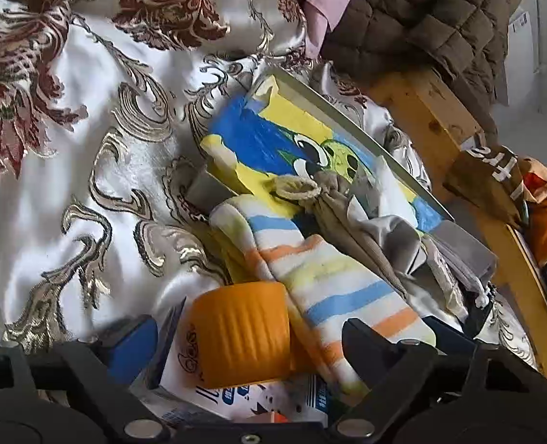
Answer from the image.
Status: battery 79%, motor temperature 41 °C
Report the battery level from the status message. The battery level is 79%.
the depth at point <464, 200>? ~63.0 centimeters.
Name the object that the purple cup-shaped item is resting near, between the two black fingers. The cup-shaped item is orange, not purple; a striped cloth is beside it.
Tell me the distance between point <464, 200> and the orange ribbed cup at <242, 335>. ~62.9 centimeters.
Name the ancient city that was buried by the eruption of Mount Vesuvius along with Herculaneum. Pompeii was buried along with Herculaneum by the eruption of Mount Vesuvius.
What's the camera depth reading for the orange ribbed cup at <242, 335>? ~13.7 centimeters.
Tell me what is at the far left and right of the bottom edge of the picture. Black gripper fingers
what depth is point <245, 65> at ~46.3 centimeters.
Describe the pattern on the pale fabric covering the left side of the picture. Brown swirling scrolls with dark red floral shapes
